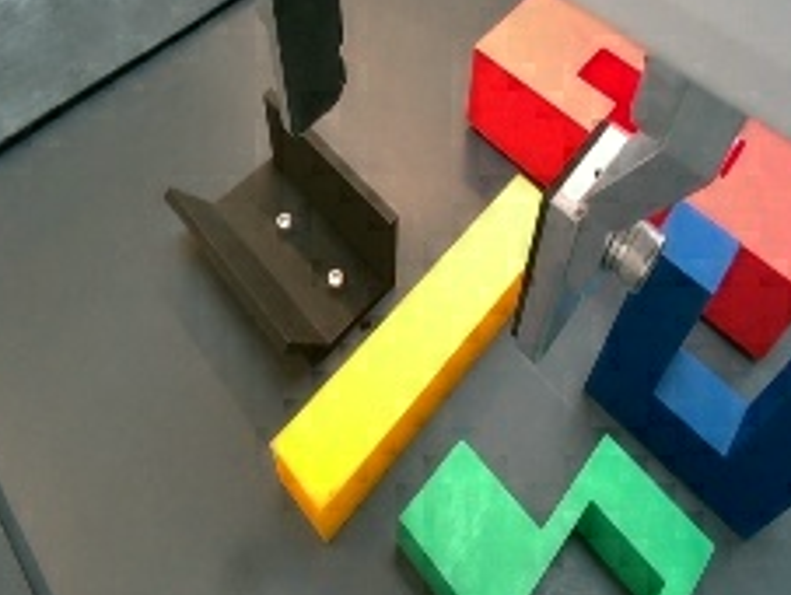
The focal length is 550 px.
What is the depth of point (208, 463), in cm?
30.0
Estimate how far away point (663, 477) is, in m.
0.299
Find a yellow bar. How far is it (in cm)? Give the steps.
Location: (421, 351)
Edge pixels: (382, 319), (454, 385)
Size in the image = √((454 - 382)² + (385 - 319)²) = 98 px
Physical size ≈ 5.1 cm
Distance from the camera = focal length · physical size / size in the image = 550 · 5.1 / 98 = 28.6 cm
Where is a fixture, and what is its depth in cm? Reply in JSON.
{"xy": [292, 246], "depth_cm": 35.8}
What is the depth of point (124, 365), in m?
0.327
